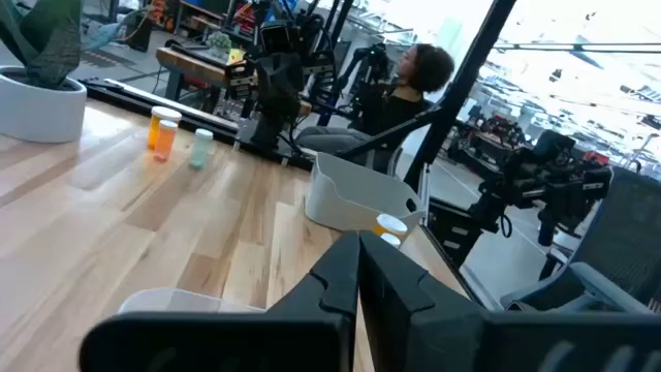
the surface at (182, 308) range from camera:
29.2 cm
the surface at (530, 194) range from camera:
85.4 cm
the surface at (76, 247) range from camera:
31.0 cm
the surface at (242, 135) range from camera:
73.0 cm
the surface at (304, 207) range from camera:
58.6 cm
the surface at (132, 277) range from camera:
30.4 cm
